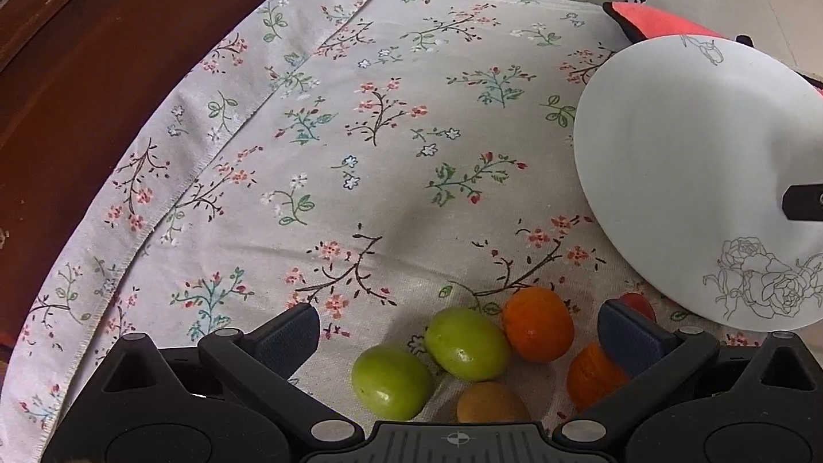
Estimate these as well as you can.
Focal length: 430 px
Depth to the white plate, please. 0.235 m
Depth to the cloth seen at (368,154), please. 0.249 m
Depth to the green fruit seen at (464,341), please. 0.162 m
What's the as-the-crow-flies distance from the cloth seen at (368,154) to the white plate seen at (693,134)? 0.200 m
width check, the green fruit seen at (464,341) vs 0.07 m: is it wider no
